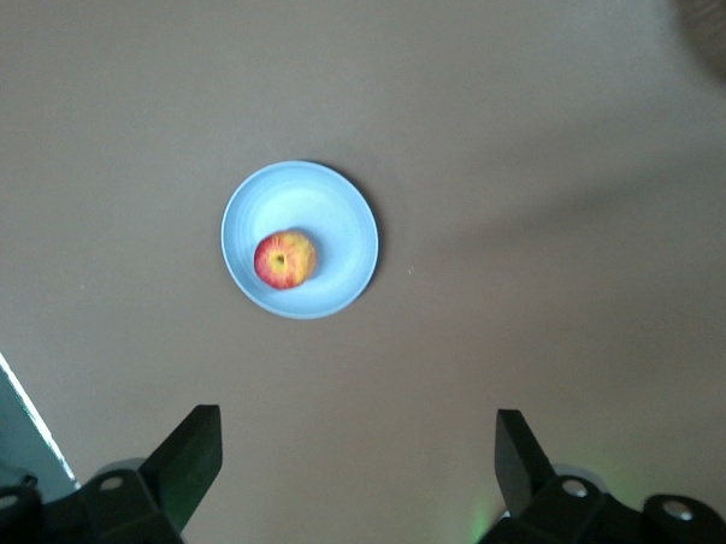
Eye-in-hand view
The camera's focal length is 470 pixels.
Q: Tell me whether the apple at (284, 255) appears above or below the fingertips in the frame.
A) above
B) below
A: A) above
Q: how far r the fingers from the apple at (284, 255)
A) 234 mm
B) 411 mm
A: B) 411 mm
